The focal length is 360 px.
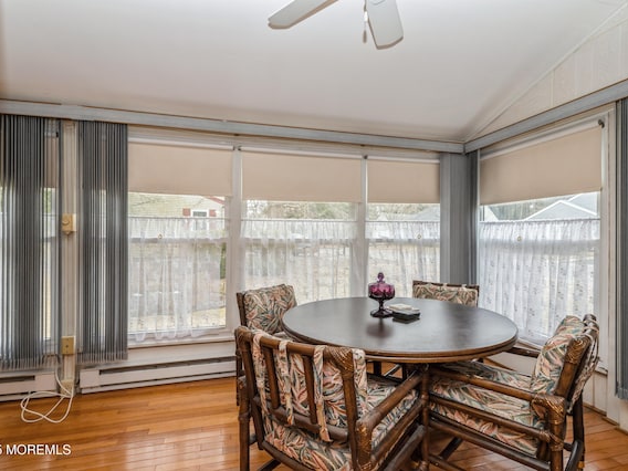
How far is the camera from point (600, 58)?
256 centimetres

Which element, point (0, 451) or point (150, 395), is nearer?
point (0, 451)

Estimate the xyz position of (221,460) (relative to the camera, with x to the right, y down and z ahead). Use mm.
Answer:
(-530, 1292, 2093)

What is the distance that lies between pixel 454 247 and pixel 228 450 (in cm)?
288

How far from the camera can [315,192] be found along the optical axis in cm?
359

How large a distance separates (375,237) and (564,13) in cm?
229

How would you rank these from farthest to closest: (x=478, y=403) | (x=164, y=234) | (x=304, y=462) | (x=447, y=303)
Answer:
(x=164, y=234)
(x=447, y=303)
(x=478, y=403)
(x=304, y=462)

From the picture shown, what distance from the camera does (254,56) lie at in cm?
266

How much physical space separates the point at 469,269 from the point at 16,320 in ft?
13.4

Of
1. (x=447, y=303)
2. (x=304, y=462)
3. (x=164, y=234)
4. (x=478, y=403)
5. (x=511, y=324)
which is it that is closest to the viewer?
(x=304, y=462)

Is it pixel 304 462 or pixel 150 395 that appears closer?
pixel 304 462

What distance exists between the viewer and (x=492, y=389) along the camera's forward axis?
1.61 metres

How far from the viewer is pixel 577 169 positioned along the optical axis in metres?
2.81

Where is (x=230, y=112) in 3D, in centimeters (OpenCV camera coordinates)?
(-73, -108, 320)

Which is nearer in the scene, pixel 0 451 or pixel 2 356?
pixel 0 451

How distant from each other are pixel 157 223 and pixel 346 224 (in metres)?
1.79

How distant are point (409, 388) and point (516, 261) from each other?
2.33 meters

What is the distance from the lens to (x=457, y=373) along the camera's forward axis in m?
1.87

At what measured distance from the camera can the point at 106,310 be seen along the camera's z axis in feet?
9.72

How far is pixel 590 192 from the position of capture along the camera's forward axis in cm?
272

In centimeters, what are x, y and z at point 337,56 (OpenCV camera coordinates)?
(18, -133, 271)

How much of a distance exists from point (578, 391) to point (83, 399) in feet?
10.7

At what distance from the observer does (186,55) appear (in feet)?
8.50
